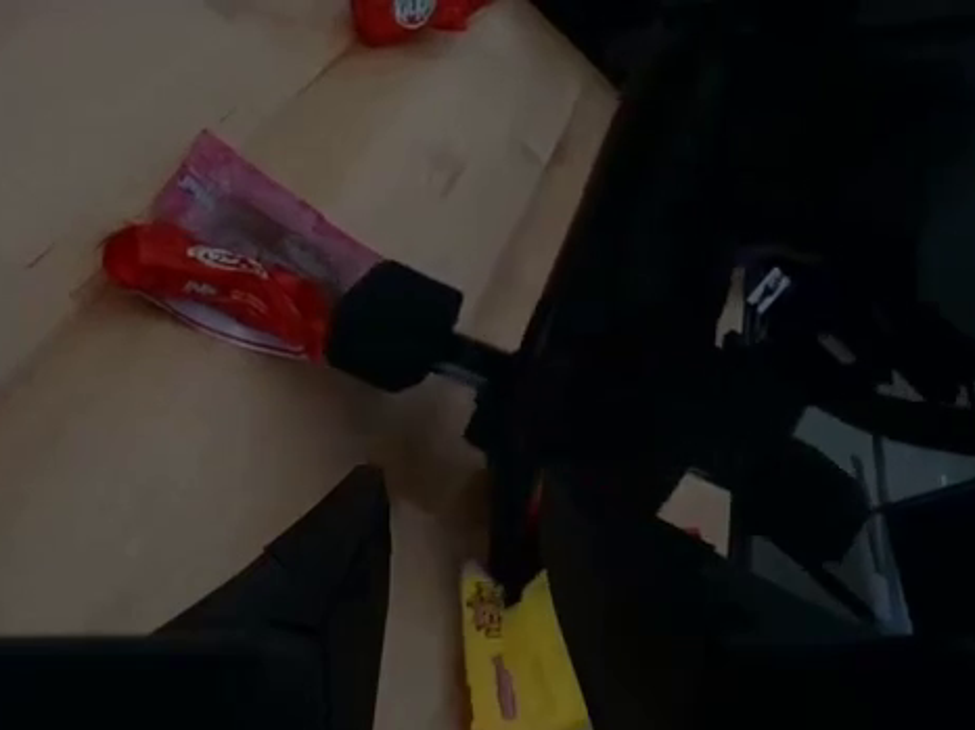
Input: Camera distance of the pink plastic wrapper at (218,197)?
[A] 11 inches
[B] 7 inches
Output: [A] 11 inches
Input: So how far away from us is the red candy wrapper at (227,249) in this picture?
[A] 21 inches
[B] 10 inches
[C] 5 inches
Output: [B] 10 inches
